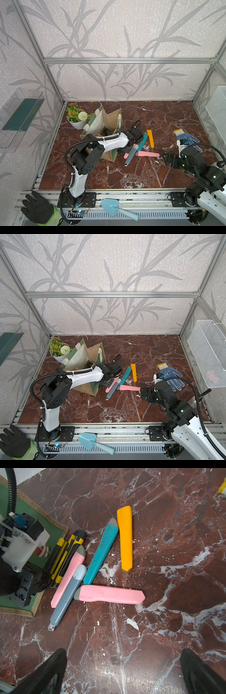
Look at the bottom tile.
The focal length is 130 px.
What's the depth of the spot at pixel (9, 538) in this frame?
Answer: Roughly 9.1 inches from the viewpoint.
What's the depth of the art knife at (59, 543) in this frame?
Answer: Roughly 13.4 inches from the viewpoint.
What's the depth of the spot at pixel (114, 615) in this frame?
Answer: Roughly 10.0 inches from the viewpoint.
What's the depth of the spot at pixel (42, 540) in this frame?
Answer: Roughly 10.3 inches from the viewpoint.
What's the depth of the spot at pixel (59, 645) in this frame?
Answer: Roughly 11.7 inches from the viewpoint.
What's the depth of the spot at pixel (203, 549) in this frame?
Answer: Roughly 8.2 inches from the viewpoint.
